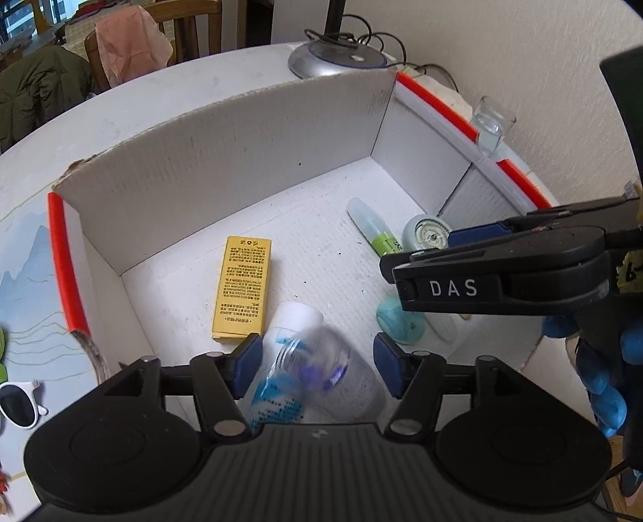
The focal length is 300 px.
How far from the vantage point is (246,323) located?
0.176 metres

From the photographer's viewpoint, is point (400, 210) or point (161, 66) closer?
point (400, 210)

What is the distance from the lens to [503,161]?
0.180 m

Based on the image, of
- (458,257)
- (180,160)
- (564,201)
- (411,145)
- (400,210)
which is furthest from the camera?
(564,201)

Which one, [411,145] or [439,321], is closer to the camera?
[439,321]

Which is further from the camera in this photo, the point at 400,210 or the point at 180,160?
the point at 400,210

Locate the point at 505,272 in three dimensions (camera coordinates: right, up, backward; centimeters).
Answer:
(5.8, -0.1, -8.0)

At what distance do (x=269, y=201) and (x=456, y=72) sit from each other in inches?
18.87

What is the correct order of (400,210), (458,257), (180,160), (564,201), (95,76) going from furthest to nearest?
(95,76)
(564,201)
(400,210)
(180,160)
(458,257)

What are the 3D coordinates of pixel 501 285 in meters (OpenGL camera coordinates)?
(0.058, -0.005, -0.083)

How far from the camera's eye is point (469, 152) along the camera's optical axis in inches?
7.89

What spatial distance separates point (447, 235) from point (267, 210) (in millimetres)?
160

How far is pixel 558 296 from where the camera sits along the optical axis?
0.069 metres

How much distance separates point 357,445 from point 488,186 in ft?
0.719

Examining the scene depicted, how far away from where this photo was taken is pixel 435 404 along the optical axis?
69 mm

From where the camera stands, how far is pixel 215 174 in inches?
7.86

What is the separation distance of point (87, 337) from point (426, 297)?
0.454 ft

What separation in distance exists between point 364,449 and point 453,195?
24.0 centimetres

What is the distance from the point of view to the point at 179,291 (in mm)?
210

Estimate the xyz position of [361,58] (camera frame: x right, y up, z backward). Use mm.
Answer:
(66, 322, -378)

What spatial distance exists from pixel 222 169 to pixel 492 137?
326mm

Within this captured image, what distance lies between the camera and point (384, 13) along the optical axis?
473mm

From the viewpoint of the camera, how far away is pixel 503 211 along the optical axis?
202 mm
